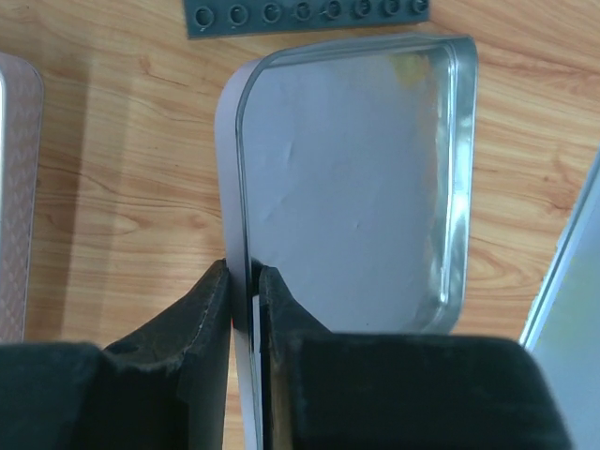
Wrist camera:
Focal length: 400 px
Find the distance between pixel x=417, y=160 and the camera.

24.3cm

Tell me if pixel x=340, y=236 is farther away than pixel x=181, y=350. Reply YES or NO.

YES

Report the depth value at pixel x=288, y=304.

10.0cm

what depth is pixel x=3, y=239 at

15.5cm

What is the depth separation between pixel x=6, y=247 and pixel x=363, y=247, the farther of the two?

8.3cm

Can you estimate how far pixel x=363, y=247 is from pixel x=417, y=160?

6.0cm

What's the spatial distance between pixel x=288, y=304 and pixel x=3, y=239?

13.3cm

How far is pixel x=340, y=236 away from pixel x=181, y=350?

16.9cm

